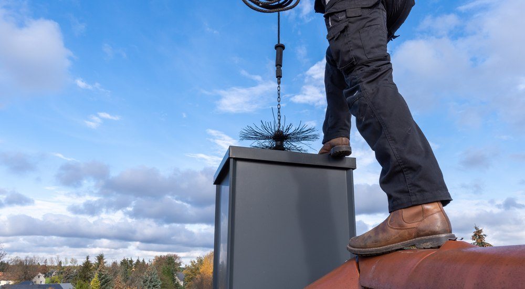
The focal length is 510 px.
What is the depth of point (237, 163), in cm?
223.3
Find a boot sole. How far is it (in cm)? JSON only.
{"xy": [401, 245], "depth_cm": 144.0}
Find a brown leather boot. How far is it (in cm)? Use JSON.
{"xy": [406, 231], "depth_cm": 146.1}
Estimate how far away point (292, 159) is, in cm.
229.1
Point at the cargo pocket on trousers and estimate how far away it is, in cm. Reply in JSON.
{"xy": [340, 45], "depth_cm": 172.3}
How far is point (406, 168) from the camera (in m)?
1.51
